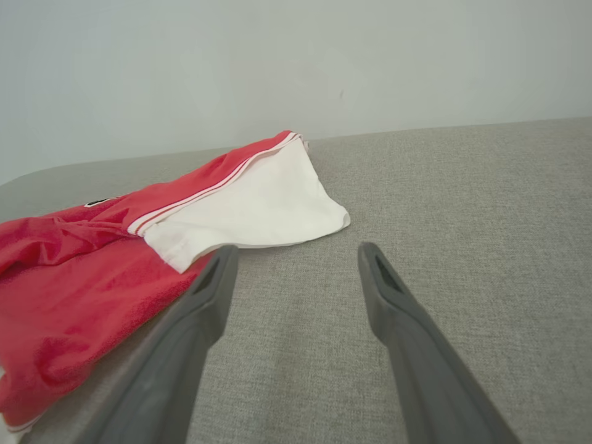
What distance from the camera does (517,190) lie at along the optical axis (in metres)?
0.198

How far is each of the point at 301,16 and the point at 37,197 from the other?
40.3 centimetres

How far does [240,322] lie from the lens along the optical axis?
0.545ft

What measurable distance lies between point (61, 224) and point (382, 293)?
0.813 feet

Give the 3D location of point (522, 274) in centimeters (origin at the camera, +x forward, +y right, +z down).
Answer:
(15.1, 11.8, 2.7)

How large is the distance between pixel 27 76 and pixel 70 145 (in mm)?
147

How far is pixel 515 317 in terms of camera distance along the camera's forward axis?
0.447 feet

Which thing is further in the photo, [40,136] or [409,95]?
[40,136]

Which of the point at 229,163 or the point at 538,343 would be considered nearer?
the point at 538,343

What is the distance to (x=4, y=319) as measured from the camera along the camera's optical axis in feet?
0.543

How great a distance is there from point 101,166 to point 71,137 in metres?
0.341

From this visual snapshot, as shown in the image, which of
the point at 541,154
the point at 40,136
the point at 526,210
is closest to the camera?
the point at 526,210

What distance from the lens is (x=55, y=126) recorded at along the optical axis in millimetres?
636

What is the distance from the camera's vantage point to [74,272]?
21.3 centimetres

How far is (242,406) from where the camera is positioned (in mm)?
136

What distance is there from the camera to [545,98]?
15.43 inches

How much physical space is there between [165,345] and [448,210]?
18.5 cm

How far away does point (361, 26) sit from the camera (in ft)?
1.297

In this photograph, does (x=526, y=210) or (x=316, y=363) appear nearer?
(x=316, y=363)

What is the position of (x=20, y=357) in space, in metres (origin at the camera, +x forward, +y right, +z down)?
(0.139, -0.128, 0.063)

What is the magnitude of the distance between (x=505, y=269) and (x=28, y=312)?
0.279m

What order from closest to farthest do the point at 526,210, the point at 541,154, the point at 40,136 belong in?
the point at 526,210
the point at 541,154
the point at 40,136

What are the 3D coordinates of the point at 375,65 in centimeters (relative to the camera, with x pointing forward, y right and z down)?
(42.1, 11.3, -22.2)
